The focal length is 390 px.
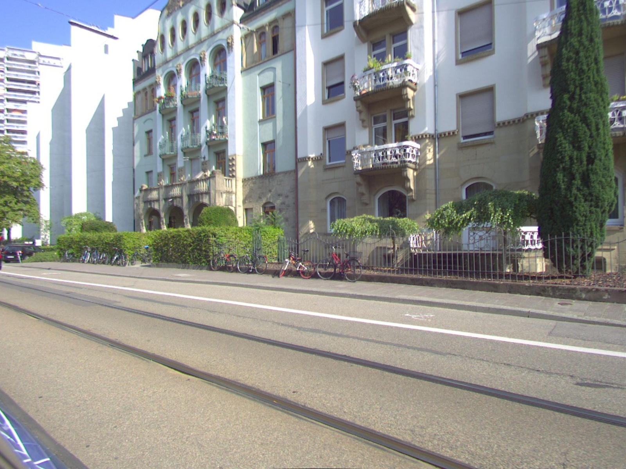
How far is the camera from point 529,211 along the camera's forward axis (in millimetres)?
10373

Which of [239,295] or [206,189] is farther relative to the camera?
[206,189]

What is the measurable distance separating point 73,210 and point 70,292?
38.1 meters

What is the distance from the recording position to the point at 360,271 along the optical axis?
13709 mm

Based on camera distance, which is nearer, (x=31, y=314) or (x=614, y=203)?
(x=31, y=314)

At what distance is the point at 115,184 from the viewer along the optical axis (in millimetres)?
40091

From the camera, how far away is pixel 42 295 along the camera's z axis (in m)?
11.4

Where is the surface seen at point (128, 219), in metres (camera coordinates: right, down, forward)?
(-18.98, -1.45, 40.46)

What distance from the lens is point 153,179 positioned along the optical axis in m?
33.1

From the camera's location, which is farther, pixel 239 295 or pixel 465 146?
pixel 465 146

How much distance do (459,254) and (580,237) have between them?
5.23 m

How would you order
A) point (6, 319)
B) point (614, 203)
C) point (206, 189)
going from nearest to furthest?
point (6, 319) → point (614, 203) → point (206, 189)

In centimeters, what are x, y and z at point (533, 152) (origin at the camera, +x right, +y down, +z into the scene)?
(815, -294, 1428)

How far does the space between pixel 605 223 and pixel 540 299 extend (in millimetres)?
2369

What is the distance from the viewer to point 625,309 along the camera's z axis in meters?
7.58

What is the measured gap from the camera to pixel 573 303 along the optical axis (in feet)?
27.7

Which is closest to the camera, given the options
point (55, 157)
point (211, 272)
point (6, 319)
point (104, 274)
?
point (6, 319)

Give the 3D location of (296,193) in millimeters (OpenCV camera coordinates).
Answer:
(-923, -2266, 22336)

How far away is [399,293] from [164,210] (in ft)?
72.7

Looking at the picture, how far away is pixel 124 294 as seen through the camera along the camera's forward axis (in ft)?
37.2

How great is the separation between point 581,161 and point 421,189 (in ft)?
27.1

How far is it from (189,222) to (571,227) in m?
22.3

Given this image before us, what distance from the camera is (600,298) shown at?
8.40m
